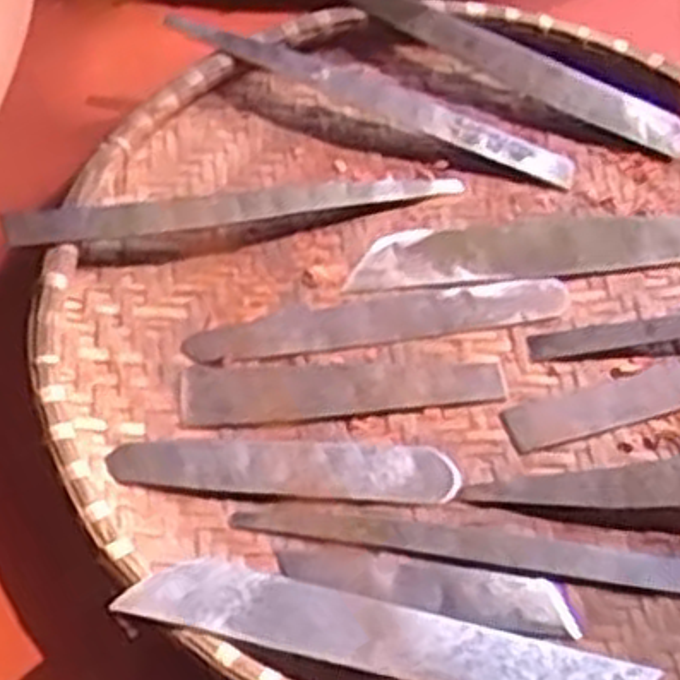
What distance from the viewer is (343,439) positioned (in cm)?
45.7

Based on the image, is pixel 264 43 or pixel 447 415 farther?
pixel 264 43

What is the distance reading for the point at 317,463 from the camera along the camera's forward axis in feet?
1.478

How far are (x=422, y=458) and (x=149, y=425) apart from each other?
0.106 m

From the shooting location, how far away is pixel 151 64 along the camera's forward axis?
529 mm

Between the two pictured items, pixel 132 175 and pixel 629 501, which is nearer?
pixel 629 501

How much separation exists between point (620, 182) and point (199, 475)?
9.17 inches

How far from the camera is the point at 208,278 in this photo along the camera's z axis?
493mm

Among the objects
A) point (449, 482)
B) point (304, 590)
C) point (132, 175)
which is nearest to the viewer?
point (304, 590)

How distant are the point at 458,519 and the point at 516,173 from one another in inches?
6.46

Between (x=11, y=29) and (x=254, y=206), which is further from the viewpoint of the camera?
(x=254, y=206)

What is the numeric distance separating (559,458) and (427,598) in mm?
79

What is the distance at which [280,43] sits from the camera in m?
0.523

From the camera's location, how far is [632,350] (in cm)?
48.8

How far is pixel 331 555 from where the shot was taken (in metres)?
0.433

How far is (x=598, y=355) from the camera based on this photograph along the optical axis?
48.3 centimetres

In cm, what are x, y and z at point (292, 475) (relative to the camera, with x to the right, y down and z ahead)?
(-1.8, 5.1, 44.6)

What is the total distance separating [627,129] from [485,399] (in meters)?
0.154

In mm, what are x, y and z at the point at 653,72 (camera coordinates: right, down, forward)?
(143, -122, 547)

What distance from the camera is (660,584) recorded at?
1.441 feet

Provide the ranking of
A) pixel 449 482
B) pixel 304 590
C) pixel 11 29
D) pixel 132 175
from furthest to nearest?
pixel 132 175, pixel 449 482, pixel 304 590, pixel 11 29

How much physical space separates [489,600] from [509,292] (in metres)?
0.133

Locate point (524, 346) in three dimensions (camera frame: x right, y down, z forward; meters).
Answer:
(0.075, 0.003, 0.485)
